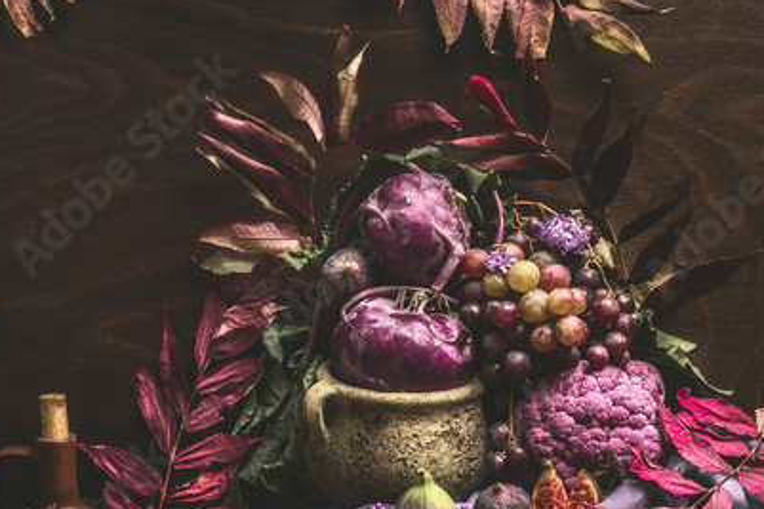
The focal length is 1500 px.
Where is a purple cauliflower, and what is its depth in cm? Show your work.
Position in the image: (593, 418)
Endpoints: (517, 435), (662, 401)
Apparent size = sqrt((662 - 517)^2 + (435 - 401)^2) = 149 px
Actual size ≈ 11.9 cm
Distance = focal length * actual size / apparent size = 1500 * 11.9 / 149 = 119.8 cm
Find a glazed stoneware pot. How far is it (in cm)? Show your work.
Position in the image: (391, 439)
Endpoints: (307, 439), (484, 439)
Apparent size = 484 - 307 = 177 px
Actual size ≈ 14.0 cm
Distance = focal length * actual size / apparent size = 1500 * 14.0 / 177 = 118.6 cm
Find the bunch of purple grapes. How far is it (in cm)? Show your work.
Position in the image: (538, 319)
Endpoints: (496, 475), (566, 216)
Apparent size = sqrt((566 - 496)^2 + (475 - 216)^2) = 268 px
Actual size ≈ 21.6 cm
Distance = focal length * actual size / apparent size = 1500 * 21.6 / 268 = 120.9 cm
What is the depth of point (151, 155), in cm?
132.0
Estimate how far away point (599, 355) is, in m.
1.20
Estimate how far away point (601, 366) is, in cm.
120.5
